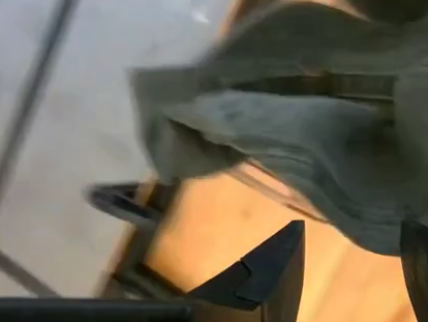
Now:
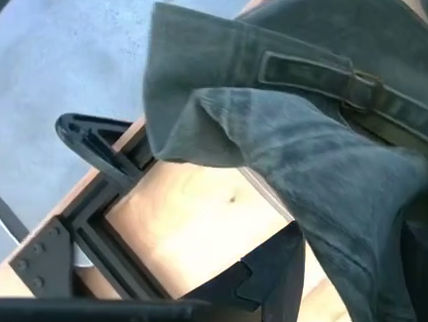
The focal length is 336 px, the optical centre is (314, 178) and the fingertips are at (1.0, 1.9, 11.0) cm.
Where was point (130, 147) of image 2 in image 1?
[152, 198]
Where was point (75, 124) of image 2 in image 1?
[103, 193]
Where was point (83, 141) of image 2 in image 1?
[112, 204]
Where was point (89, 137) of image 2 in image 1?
[116, 199]
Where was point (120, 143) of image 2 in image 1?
[142, 197]
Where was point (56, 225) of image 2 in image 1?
[110, 281]
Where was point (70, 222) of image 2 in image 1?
[122, 276]
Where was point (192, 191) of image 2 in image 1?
[211, 218]
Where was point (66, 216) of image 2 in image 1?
[118, 273]
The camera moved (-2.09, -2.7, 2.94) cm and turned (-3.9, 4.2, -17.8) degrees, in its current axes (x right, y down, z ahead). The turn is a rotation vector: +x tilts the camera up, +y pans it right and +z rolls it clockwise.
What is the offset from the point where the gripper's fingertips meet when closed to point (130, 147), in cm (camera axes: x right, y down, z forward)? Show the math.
In image 1: (152, 198)
Lens distortion: small
Corrected for the turn = (152, 198) rotated by (3.9, -4.2, 17.8) degrees = (126, 119)
Parallax in y = 119 - 147 = -28 px
Pixels from centre = 119 - 178 = -59 px
Depth = (focal length · move down - pixels from centre · move ahead) / parallax = (336 · (-2.7) - (-59) · 2.94) / (-28) = (-907.2 - (-173.46)) / (-28) = -733.74 / (-28) = 26.2 cm
Right of the camera = (x - centre x) · depth / focal length = (130 - 314) · 26.2 / 336 = -14.3 cm
Down from the camera = (y - centre y) · depth / focal length = (147 - 178) · 26.2 / 336 = -2.4 cm
From the fingertips = (right, down, depth) - fingertips = (-14.3, -2.4, 26.2) - (1.0, 1.9, 11.0) = (-15.3, -4.3, 15.2) cm
Would closing now pinch that exact spot? no
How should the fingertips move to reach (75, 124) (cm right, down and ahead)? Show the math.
In image 1: (103, 193)
Lens distortion: small
Corrected for the turn = (103, 193) rotated by (3.9, -4.2, 17.8) degrees = (75, 98)
Parallax in y = 98 - 124 = -26 px
Pixels from centre = 98 - 178 = -80 px
Depth = (focal length · move down - pixels from centre · move ahead) / parallax = (336 · (-2.7) - (-80) · 2.94) / (-26) = (-907.2 - (-235.2)) / (-26) = -672 / (-26) = 25.8 cm
Right of the camera ≈ -18.5 cm
Down from the camera ≈ -4.2 cm
From the fingertips = (right, down, depth) - fingertips = (-18.5, -4.2, 25.8) - (1.0, 1.9, 11.0) = (-19.5, -6.1, 14.8) cm
Would closing now pinch that exact spot? no
